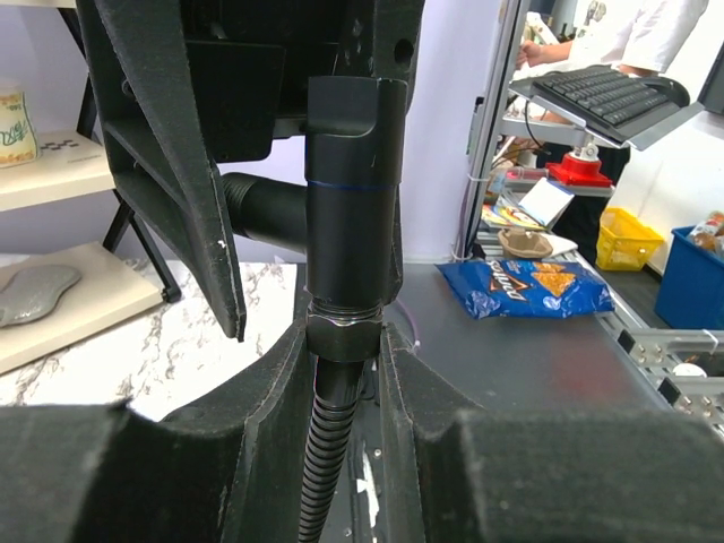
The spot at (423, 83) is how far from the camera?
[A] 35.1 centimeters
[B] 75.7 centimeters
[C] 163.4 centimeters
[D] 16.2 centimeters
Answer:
[B] 75.7 centimeters
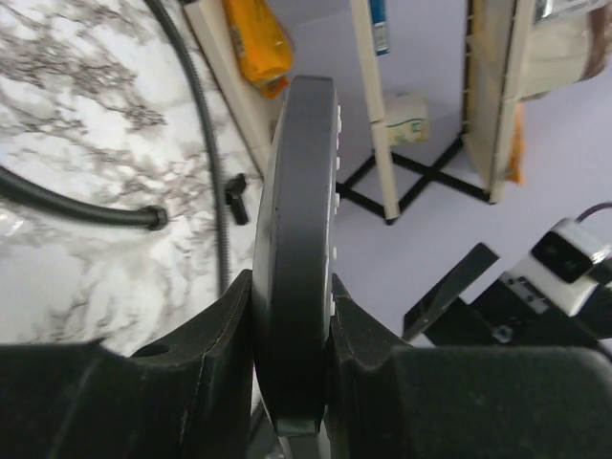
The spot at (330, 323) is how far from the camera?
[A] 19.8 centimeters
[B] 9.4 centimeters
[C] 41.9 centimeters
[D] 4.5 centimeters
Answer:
[B] 9.4 centimeters
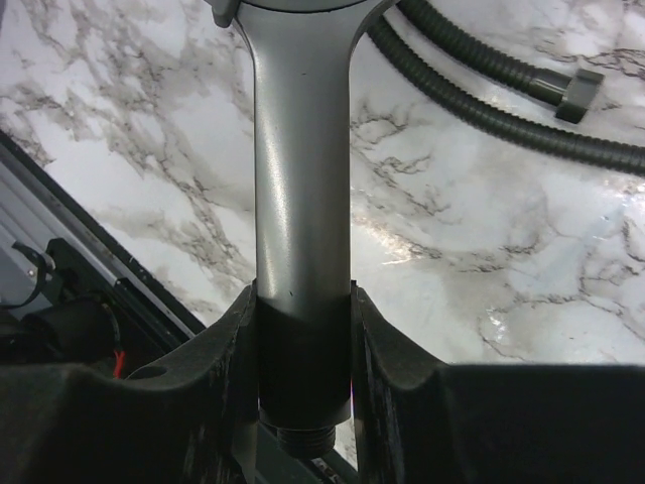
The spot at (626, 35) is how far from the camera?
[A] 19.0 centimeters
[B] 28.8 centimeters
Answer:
[A] 19.0 centimeters
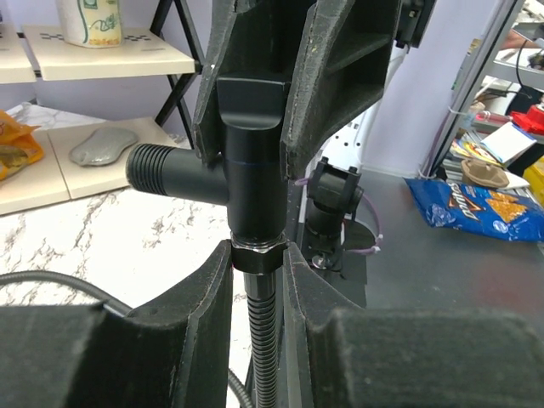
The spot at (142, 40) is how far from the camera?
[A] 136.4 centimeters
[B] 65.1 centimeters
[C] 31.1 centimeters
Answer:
[B] 65.1 centimeters
